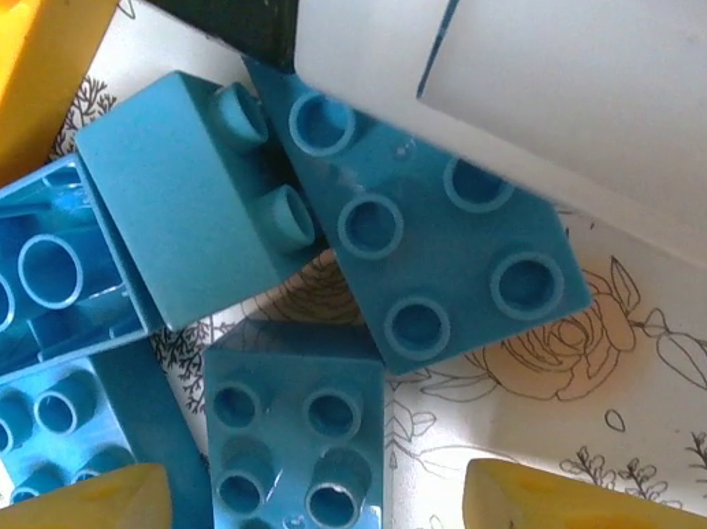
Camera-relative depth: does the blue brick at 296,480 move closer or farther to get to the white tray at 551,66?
closer
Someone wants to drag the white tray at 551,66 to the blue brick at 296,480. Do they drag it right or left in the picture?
left
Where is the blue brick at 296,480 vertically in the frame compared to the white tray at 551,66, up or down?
down
